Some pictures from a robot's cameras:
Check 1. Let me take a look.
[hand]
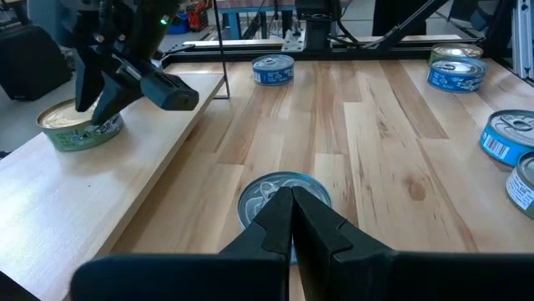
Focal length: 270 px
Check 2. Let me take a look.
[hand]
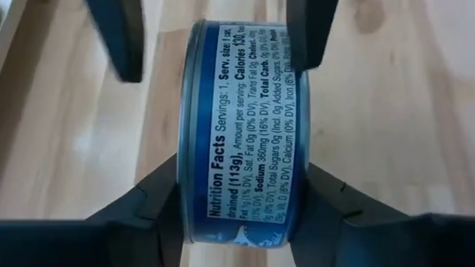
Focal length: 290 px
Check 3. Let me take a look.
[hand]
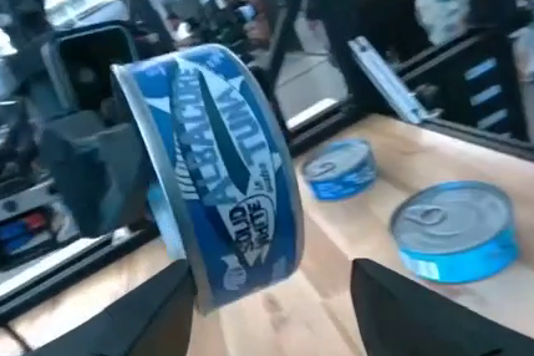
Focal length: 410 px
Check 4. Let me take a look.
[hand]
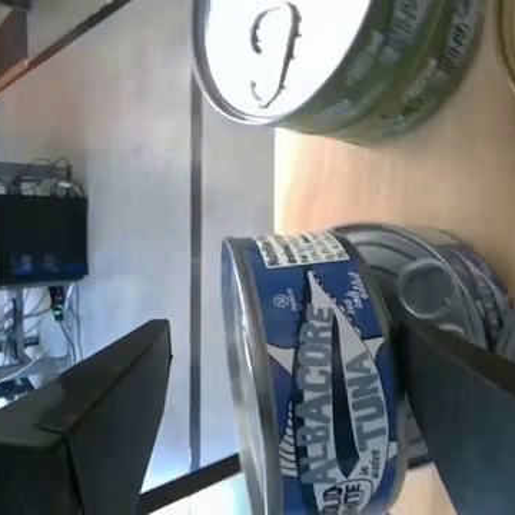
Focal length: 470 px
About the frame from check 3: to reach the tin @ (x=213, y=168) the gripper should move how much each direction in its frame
To get to the tin @ (x=213, y=168): 0.018 m to the left, 0.028 m up and 0.010 m forward.
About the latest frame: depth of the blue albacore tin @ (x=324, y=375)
0.100 m, roughly.
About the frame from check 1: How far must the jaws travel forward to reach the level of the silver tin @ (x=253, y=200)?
About 0.123 m along the axis.
